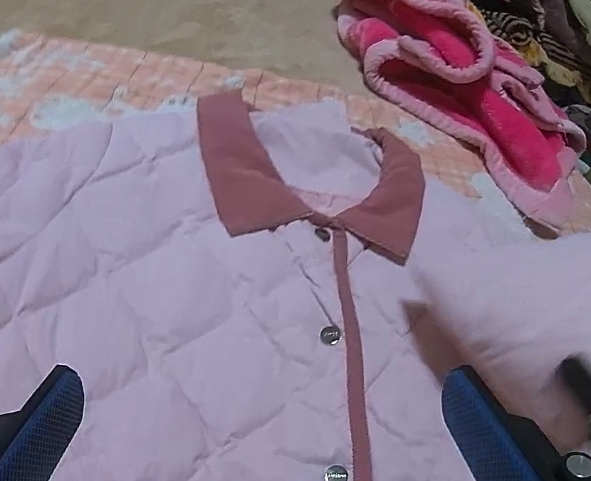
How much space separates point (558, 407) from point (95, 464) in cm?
26.0

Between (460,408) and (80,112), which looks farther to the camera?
(80,112)

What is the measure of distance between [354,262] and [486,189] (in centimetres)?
29.8

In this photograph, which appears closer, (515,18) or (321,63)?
(321,63)

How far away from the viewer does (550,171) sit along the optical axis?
1.696 feet

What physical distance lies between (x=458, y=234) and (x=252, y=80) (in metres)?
0.316

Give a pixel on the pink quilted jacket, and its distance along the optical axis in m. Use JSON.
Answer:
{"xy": [145, 339], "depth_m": 0.267}

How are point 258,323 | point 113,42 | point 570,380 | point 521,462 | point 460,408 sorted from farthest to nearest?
point 113,42, point 258,323, point 570,380, point 460,408, point 521,462

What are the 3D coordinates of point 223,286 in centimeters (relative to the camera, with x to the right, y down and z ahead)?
(-5.1, 3.3, 31.2)

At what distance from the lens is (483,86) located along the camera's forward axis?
2.061 feet

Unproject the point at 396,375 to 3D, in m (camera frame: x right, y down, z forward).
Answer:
(0.075, 0.098, 0.307)

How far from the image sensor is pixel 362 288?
1.152ft

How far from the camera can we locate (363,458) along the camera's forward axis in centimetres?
25.5

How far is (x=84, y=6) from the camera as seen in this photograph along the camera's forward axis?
1.947ft

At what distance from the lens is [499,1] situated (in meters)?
1.290

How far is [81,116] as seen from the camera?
16.10 inches

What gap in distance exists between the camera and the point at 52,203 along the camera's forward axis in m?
0.297

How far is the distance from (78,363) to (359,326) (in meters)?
0.203
